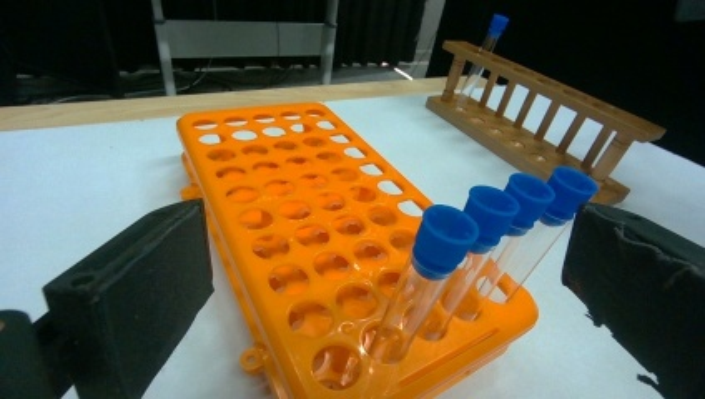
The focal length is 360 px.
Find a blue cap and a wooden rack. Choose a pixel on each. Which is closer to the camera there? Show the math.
Blue cap: pixel (446, 235), depth ≈ 10.7 cm
Wooden rack: pixel (519, 145), depth ≈ 40.1 cm
Depths: 10.7 < 40.1
Closer: blue cap
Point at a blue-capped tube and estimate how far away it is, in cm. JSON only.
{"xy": [491, 205], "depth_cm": 11.8}
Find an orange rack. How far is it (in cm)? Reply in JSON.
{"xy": [315, 206], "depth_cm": 20.7}
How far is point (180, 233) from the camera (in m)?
0.075
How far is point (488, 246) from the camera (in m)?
0.120
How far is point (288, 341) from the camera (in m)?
0.139
